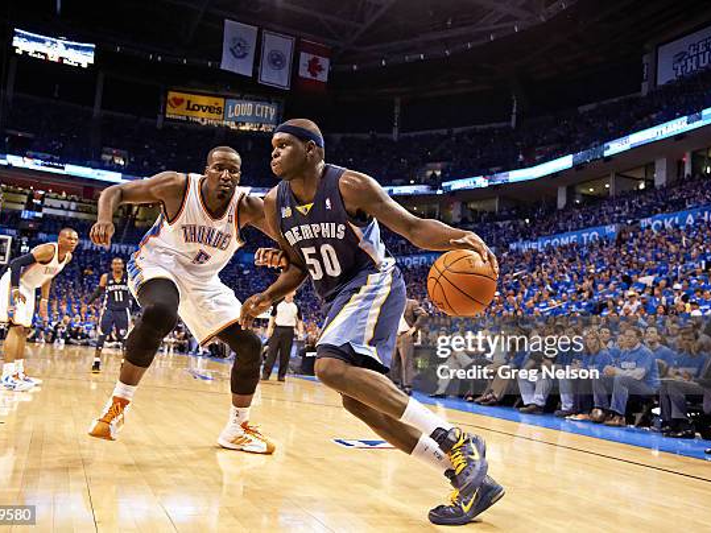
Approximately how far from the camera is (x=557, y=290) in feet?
57.3

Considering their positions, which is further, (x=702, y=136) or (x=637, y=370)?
(x=702, y=136)

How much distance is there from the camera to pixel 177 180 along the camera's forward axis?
4065mm

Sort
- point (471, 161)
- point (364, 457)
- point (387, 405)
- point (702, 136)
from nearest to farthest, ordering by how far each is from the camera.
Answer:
point (387, 405) < point (364, 457) < point (702, 136) < point (471, 161)

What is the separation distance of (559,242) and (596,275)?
6.72 m

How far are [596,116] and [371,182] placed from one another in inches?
1075

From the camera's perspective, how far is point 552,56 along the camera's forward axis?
28.1 meters

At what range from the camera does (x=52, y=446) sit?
364cm

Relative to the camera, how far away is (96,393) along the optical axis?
6.80 meters

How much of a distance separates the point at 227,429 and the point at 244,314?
112 centimetres

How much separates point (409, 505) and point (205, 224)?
2213mm

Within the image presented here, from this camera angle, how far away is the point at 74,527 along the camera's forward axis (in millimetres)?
2143

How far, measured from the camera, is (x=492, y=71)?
99.8 ft

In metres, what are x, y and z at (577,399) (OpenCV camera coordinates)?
(2.85, 1.70, 8.09)

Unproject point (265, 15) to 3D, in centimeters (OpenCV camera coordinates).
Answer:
(-412, -1152, 2869)

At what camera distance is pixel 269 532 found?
228 centimetres

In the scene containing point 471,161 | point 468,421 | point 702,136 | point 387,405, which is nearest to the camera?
point 387,405

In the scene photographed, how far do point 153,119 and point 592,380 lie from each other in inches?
1311

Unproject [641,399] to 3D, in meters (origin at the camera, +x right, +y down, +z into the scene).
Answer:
(3.30, 1.53, 7.26)

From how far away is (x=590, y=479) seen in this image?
3878 mm

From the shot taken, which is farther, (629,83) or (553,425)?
(629,83)

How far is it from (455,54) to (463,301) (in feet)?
91.1

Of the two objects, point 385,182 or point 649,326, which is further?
point 385,182
